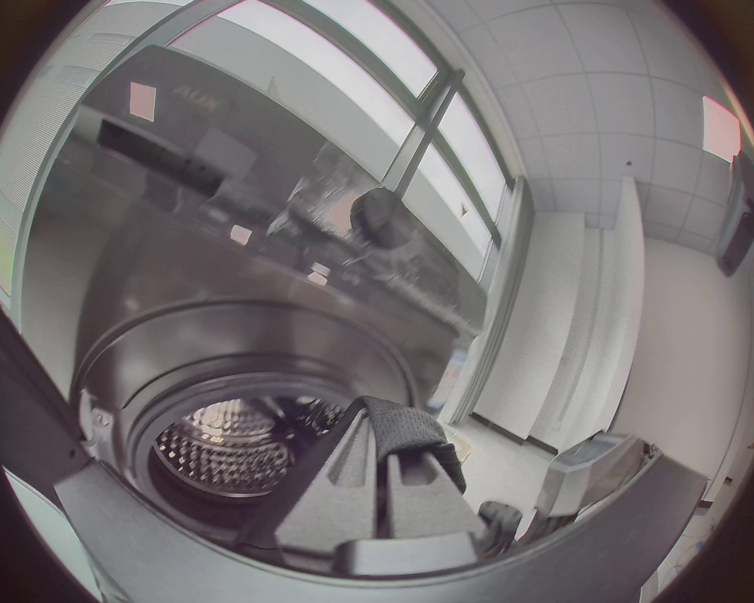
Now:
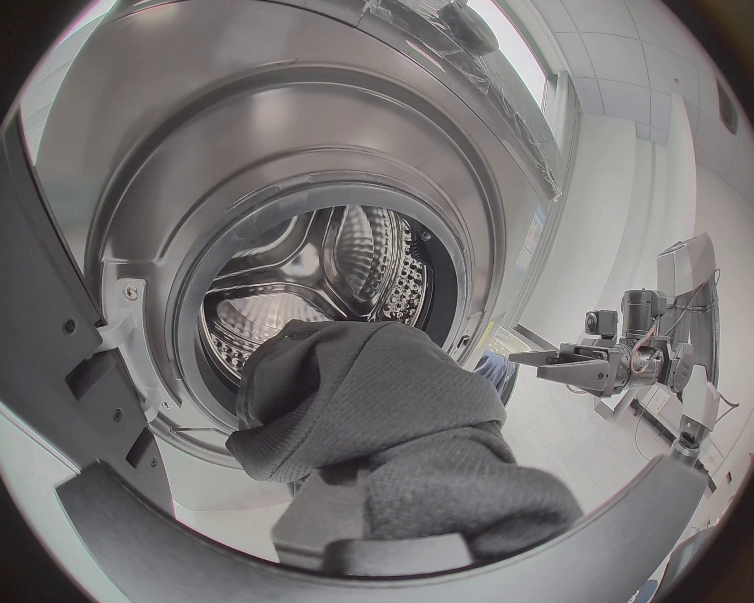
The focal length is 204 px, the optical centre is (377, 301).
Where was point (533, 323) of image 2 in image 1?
[488, 411]
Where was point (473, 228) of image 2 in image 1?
[379, 390]
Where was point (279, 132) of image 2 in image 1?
[205, 344]
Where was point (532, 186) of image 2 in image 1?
[447, 341]
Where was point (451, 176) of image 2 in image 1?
[354, 359]
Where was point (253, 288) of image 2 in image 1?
hidden
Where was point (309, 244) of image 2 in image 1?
hidden
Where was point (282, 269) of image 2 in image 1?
hidden
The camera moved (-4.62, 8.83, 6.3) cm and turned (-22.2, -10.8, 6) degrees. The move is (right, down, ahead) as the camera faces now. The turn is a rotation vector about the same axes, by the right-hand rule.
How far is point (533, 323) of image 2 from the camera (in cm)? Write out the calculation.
Match in image 1: (488, 411)
Lens distortion: too large to triangulate
Estimated depth ~ 194.6 cm
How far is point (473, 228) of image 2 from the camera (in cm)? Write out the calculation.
Match in image 1: (379, 390)
Lens distortion: too large to triangulate
Estimated depth ~ 20.1 cm
